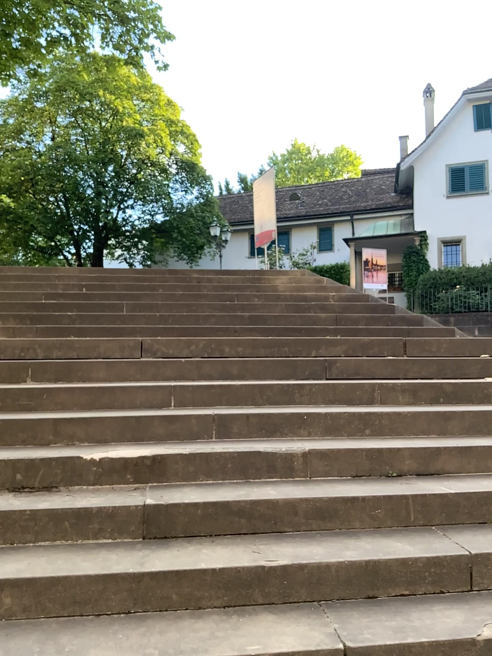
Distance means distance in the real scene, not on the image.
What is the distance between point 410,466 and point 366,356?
123cm

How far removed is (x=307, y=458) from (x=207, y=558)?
918mm

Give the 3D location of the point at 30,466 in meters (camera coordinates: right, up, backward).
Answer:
(-1.02, -0.69, -2.62)

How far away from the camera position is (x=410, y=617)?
189 centimetres

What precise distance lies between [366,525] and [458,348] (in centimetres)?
208

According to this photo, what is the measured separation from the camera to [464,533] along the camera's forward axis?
2279 millimetres

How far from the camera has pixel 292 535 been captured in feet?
7.44

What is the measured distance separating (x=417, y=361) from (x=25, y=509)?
2640mm

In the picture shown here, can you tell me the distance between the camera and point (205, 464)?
2744mm

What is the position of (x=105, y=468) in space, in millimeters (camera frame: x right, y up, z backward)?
(-671, -711, -2639)

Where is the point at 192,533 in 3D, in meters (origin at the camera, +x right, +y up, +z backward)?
(-0.22, -0.87, -2.26)

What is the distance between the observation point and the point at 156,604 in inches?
76.7

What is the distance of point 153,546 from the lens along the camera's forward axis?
213cm

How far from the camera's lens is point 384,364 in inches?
148

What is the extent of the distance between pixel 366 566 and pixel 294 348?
2025 millimetres

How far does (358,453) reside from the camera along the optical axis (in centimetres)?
283

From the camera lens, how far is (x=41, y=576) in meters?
1.91
